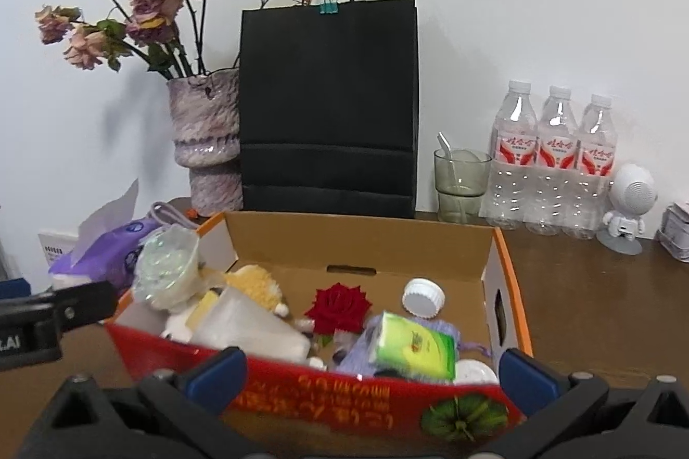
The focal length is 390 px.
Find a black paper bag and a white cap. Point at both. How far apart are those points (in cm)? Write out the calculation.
Black paper bag: pixel (327, 86), depth ≈ 47.5 cm
White cap: pixel (423, 297), depth ≈ 36.3 cm
Difference in the image plane ≈ 28.7 cm
Depth difference = 47.5 − 36.3 = 11.2 cm
Distance = √(difference in the image plane² + depth difference²) = √(28.7² + 11.2²) = 30.8 cm
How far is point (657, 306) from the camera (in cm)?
39.3
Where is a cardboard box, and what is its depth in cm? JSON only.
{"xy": [310, 253], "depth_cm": 45.9}
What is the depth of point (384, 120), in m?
0.475
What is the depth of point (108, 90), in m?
0.658
